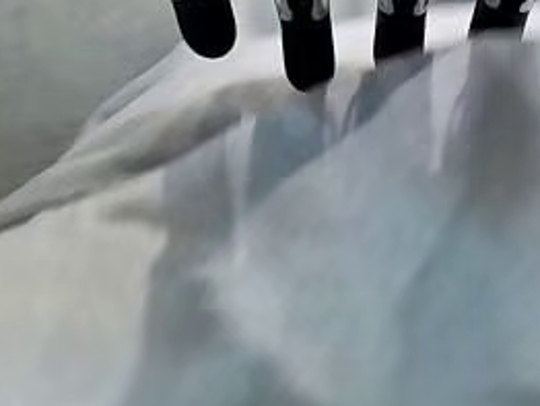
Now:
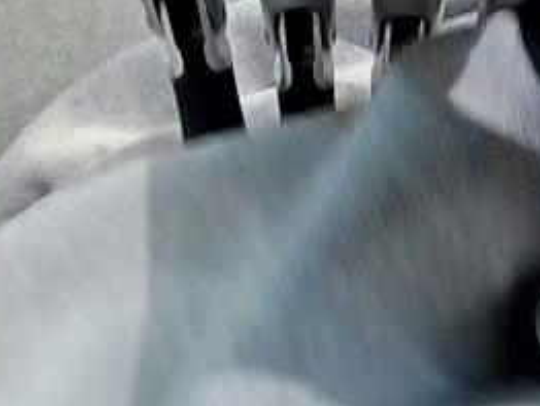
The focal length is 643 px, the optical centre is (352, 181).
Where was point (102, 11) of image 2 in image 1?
out of view
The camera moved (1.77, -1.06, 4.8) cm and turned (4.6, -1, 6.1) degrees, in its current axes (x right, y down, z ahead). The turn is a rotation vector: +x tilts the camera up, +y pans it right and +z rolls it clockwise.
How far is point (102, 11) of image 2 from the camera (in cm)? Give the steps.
In image 1: out of view, so can't triangulate
Depth by eye ~ 21.3 cm
